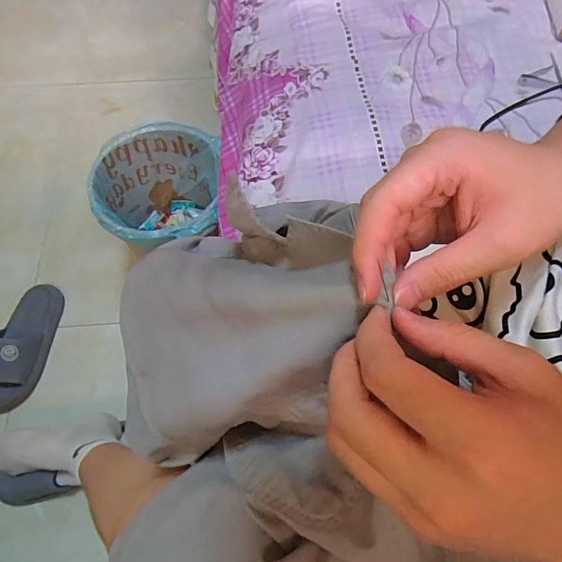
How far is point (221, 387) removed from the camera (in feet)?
0.863

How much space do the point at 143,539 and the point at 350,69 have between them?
63.2 centimetres

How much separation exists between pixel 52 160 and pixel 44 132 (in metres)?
0.095

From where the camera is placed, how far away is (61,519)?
0.733m

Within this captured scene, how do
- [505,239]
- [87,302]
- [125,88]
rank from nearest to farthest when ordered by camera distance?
[505,239]
[87,302]
[125,88]

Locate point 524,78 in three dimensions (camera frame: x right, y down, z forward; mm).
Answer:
(362, -301, 604)

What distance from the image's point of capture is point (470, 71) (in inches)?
23.85

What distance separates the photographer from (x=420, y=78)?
0.607 metres

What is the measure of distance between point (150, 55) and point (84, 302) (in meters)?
0.833

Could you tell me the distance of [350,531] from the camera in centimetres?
24.0

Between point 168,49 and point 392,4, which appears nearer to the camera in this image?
point 392,4

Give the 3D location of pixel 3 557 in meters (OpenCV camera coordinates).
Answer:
(-0.480, 0.478, 0.703)

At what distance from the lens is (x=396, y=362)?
0.510ft

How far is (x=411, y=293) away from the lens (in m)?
0.199

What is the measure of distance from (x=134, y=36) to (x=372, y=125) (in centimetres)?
113.9

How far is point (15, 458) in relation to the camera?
0.676 metres

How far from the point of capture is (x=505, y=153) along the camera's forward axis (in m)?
0.188

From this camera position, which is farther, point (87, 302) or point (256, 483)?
point (87, 302)

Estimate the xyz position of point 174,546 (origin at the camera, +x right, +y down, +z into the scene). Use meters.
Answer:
(-0.079, 0.197, 0.302)

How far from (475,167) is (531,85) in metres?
0.556

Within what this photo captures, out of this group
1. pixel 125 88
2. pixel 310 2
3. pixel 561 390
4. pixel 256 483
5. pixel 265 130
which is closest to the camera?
pixel 561 390

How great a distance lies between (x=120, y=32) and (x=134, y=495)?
4.749 feet

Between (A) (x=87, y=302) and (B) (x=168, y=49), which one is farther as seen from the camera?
(B) (x=168, y=49)
